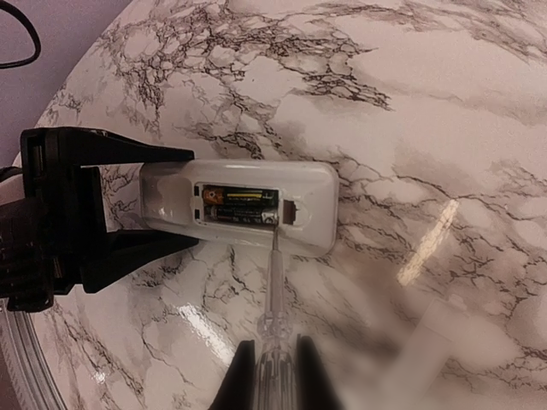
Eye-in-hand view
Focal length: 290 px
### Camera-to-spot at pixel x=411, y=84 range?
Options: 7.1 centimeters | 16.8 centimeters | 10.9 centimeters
16.8 centimeters

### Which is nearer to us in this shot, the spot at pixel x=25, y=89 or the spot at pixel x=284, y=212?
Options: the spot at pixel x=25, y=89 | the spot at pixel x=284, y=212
the spot at pixel x=284, y=212

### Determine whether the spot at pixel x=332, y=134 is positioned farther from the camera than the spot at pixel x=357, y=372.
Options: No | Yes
Yes

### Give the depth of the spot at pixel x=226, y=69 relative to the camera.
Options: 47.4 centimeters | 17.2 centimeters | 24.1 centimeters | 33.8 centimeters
24.1 centimeters

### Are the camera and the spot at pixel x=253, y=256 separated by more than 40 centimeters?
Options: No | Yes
No

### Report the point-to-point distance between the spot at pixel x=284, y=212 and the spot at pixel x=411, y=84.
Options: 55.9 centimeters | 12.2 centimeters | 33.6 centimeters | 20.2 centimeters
12.2 centimeters

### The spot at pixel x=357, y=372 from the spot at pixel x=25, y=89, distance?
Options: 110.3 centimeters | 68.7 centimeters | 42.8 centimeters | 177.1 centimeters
68.7 centimeters

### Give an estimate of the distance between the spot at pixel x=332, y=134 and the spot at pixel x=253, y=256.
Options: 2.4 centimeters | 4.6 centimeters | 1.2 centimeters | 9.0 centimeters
9.0 centimeters

